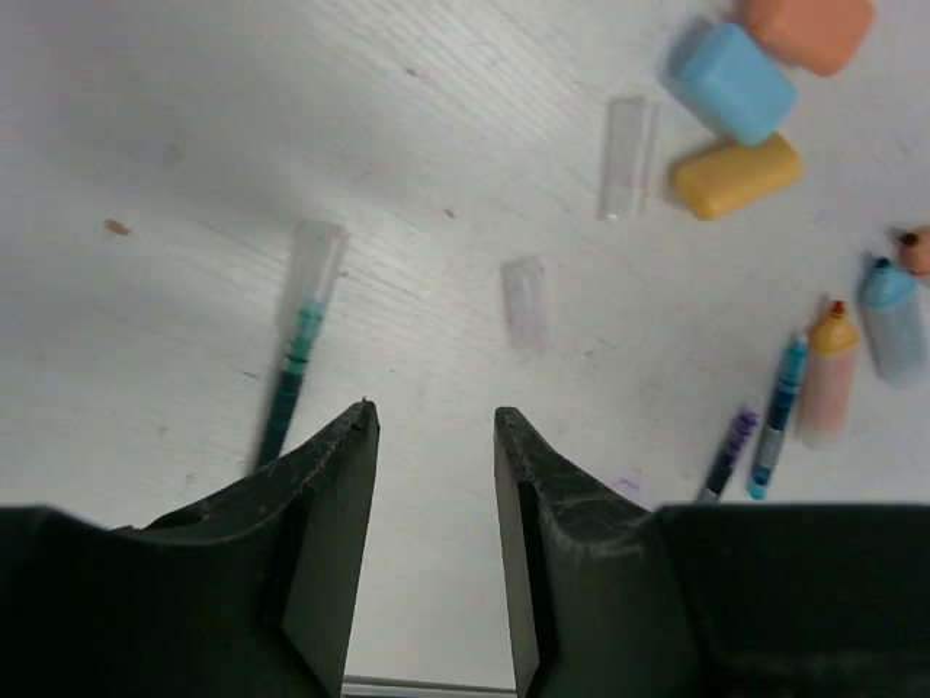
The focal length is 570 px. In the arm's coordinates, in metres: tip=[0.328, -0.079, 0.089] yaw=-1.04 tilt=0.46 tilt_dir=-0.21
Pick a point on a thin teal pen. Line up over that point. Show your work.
Thin teal pen: pixel (295, 365)
Where the gripper would land: (376, 297)
Gap right in the image ~ -0.032 m
Gap up in the image ~ -0.019 m
Image right, in the arm's axes = (cos(yaw), sin(yaw)) = (cos(-1.04), sin(-1.04)) = (0.506, -0.862)
Image up, in the arm's axes = (-sin(yaw), cos(yaw)) = (0.862, 0.506)
Move = gap right * image right + gap up * image up = -0.032 * (0.506, -0.862) + (-0.019) * (0.862, 0.506) = (-0.033, 0.018) m
Target = tip + move = (0.328, -0.079) + (-0.033, 0.018) = (0.295, -0.061) m
Distance to move = sqrt((-0.033)**2 + 0.018**2) = 0.038 m
Already lined up (within 0.02 m)? 0.038 >= 0.02, so no
